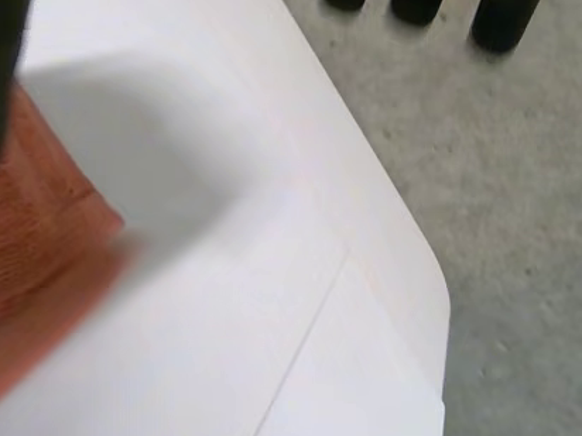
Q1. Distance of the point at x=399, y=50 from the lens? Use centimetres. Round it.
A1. About 46 cm

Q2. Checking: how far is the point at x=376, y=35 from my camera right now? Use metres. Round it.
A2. About 0.47 m

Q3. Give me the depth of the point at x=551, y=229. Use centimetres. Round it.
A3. About 48 cm

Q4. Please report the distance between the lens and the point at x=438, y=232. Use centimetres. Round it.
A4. About 51 cm

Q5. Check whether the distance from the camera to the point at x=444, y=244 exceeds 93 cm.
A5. No

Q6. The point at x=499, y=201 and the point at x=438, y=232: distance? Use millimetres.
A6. About 59 mm

